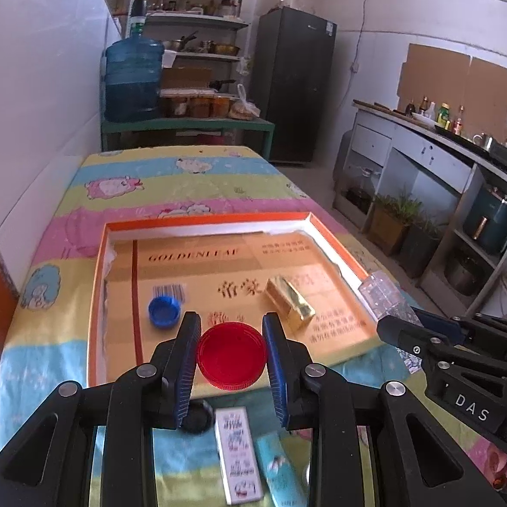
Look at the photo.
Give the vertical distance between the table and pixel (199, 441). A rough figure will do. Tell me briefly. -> It's 0 cm up.
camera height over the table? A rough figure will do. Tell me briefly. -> The camera is at 21 cm.
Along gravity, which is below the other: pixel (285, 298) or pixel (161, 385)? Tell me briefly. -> It's pixel (285, 298).
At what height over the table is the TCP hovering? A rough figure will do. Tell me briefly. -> I'd estimate 10 cm.
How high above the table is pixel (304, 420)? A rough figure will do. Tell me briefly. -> It's 13 cm up.
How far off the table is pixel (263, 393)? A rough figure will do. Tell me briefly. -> Its height is 0 cm.
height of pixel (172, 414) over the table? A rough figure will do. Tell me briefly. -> Its height is 13 cm.
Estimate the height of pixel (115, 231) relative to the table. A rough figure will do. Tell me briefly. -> Its height is 2 cm.
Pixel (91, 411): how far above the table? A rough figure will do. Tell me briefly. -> It's 13 cm up.
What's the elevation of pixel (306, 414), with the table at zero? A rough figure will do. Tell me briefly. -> It's 13 cm up.
